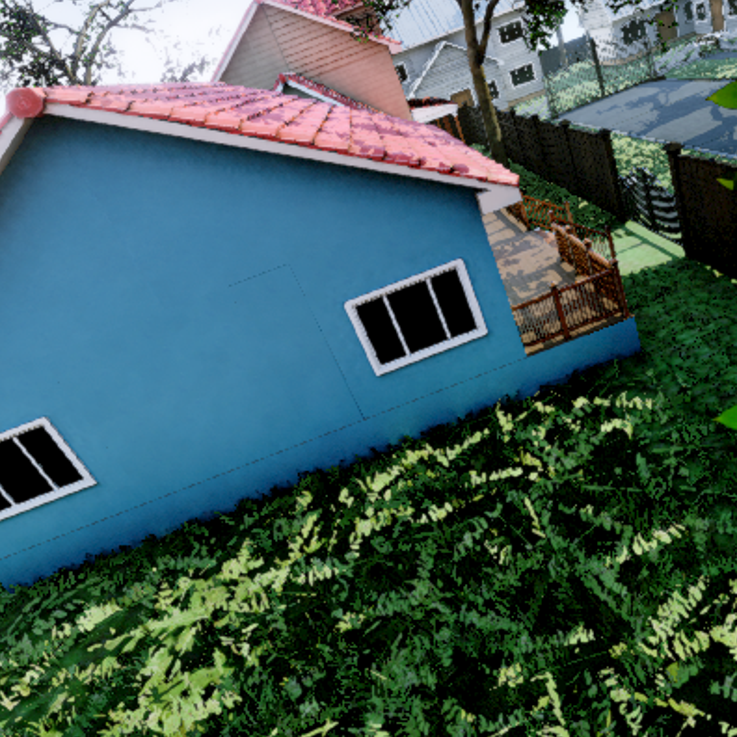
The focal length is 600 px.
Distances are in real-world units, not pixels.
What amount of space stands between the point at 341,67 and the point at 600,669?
23850 millimetres

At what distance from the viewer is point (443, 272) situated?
9.37m

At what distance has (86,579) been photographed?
11.0 meters

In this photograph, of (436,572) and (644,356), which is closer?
(436,572)

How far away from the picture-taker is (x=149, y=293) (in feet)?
30.9

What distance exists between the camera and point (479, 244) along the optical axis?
915 cm

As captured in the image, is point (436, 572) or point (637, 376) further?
point (637, 376)

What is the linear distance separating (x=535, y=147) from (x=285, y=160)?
651 inches

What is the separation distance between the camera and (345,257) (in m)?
9.22

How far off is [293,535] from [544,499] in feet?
13.2

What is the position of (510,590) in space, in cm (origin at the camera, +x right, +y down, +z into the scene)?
(173, 264, 706)

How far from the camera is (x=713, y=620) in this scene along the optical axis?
5.85 m

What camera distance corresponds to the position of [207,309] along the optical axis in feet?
31.4

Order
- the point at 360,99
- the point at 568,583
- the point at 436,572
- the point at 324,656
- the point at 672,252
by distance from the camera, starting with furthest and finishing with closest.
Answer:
the point at 360,99
the point at 672,252
the point at 436,572
the point at 324,656
the point at 568,583

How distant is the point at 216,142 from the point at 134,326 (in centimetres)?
316

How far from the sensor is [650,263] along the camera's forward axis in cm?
1292

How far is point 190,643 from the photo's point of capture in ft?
29.5

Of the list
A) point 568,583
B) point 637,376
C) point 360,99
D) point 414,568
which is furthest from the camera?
point 360,99

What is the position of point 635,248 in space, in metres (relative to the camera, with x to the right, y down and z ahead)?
(6.69, -3.01, 13.92)

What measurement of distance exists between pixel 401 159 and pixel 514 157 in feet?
66.1

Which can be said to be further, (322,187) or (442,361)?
(442,361)

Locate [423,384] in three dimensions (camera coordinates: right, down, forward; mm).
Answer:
(992, 256, 10233)

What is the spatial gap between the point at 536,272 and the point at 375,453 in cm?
560
